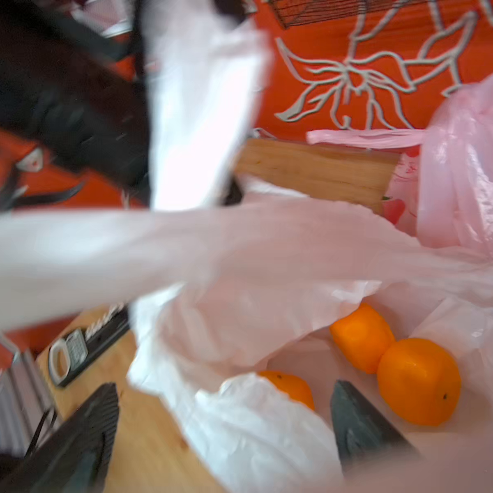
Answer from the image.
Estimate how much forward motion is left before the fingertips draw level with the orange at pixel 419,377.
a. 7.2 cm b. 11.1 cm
b
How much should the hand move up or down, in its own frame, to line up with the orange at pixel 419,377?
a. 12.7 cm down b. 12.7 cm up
a
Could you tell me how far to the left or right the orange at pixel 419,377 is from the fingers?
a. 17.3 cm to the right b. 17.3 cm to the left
a
